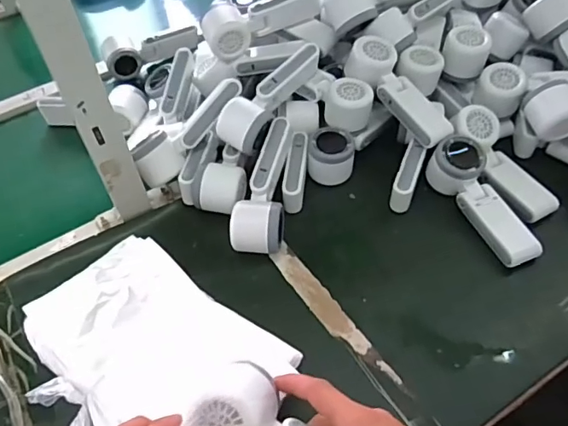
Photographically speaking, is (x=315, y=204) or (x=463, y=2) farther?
(x=463, y=2)

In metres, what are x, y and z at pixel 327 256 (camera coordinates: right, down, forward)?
(0.050, 0.050, 0.587)

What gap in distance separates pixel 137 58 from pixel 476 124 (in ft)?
1.763

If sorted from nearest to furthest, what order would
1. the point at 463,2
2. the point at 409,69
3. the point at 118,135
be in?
the point at 118,135 → the point at 409,69 → the point at 463,2

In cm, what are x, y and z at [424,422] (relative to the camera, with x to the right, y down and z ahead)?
(12.8, 19.2, 46.5)

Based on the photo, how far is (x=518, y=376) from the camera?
1.602 feet

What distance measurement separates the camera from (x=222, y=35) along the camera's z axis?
0.663m

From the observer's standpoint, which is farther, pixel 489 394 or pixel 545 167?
pixel 545 167

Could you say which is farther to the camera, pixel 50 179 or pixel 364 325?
pixel 50 179

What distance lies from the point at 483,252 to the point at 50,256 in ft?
1.654

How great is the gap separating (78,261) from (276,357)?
0.877 feet

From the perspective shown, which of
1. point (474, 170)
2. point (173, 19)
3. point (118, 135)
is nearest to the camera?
point (118, 135)

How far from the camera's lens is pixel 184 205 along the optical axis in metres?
0.631

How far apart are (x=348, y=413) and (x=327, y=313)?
7.64 inches

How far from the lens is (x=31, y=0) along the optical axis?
40.6 cm

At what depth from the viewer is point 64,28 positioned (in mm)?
435

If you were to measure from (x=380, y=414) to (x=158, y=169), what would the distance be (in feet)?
1.320

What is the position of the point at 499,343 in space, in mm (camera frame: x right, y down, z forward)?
(217, 132, 515)

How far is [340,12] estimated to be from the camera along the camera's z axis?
2.224 ft

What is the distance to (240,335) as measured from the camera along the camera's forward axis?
0.479 metres

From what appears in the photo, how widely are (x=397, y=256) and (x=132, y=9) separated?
91.0 centimetres

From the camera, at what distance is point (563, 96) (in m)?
0.623

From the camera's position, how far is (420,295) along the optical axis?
0.544 m
